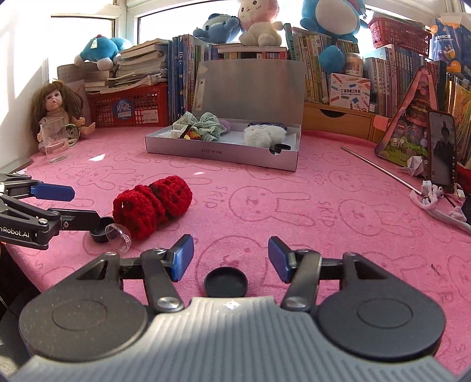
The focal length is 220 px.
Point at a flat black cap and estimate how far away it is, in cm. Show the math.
Position in the image: (226, 282)
Opposite edges: (203, 282), (248, 282)
Size in pixels = 248 - 203 = 45 px
True size ≈ 3.5 cm
Distance from the camera = focal length × true size / size in pixels = 220 × 3.5 / 45 = 17.1 cm
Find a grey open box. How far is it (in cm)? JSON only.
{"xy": [224, 153], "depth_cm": 37.5}
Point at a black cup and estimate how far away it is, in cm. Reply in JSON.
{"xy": [102, 232], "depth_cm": 19.3}
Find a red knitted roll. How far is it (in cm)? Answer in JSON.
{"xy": [153, 206], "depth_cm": 20.1}
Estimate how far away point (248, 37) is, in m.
0.56
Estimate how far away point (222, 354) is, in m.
0.04
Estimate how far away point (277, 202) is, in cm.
27.1
